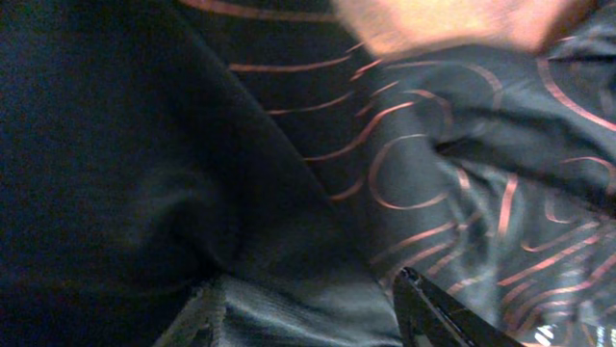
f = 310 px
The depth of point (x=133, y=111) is 107 millimetres.
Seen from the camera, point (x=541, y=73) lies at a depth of 164 millimetres.
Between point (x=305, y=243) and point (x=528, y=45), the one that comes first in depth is point (x=305, y=243).
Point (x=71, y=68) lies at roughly 99 millimetres from the camera.
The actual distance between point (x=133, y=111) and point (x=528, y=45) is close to 196 millimetres.
